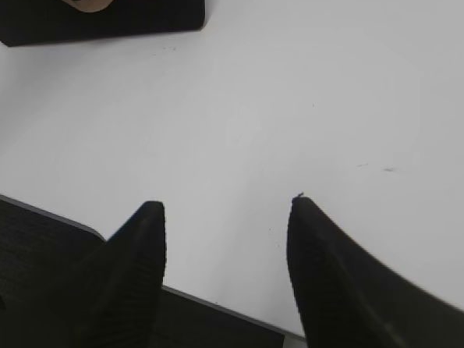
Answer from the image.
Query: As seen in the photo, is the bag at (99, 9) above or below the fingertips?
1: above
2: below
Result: 1: above
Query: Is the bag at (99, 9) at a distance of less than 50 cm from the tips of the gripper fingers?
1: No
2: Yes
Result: 2: Yes
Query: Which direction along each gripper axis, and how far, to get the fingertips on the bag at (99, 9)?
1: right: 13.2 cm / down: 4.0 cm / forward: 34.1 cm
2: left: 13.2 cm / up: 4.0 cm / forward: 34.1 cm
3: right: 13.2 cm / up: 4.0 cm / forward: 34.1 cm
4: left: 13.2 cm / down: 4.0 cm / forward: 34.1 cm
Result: 2: left: 13.2 cm / up: 4.0 cm / forward: 34.1 cm
